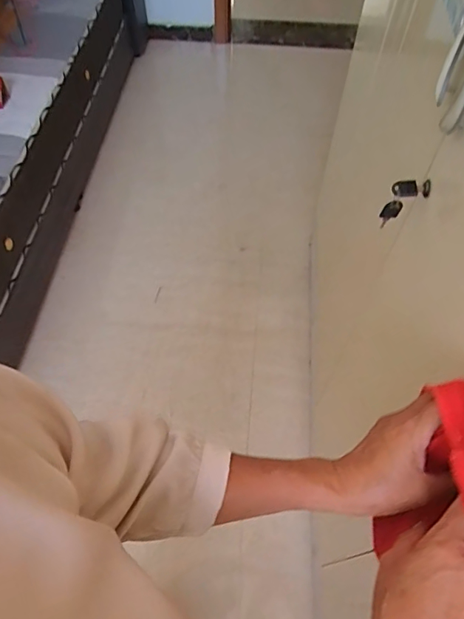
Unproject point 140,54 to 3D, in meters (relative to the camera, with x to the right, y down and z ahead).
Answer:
(-0.487, -1.364, 2.417)

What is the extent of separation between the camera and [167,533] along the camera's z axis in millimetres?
384

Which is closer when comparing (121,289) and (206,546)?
(206,546)

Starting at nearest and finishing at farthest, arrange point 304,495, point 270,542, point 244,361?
point 304,495, point 270,542, point 244,361

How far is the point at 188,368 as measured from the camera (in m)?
1.632

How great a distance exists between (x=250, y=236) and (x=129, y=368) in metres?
0.698

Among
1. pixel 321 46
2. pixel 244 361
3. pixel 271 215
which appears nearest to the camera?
pixel 244 361

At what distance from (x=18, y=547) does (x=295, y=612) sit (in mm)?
1187

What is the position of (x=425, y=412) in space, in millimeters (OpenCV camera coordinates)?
(165, 88, 387)

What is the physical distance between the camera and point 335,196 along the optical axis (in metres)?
1.702

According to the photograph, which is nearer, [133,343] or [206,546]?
[206,546]

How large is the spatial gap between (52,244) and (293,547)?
1.336 m

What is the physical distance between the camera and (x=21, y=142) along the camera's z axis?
1498 mm

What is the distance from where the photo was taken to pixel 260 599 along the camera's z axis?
3.872 ft

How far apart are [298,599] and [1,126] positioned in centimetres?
170.1

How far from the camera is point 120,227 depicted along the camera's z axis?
1.942 m

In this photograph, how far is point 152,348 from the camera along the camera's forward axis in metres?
1.661

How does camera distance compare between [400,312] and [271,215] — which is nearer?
[400,312]

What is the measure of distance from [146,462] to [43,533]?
0.558 ft

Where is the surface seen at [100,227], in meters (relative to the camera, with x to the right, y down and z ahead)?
(-0.568, -0.357, 1.958)

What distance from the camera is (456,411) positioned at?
363 mm

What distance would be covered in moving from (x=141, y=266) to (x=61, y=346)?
427mm

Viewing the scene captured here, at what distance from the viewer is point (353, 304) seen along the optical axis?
1585 mm
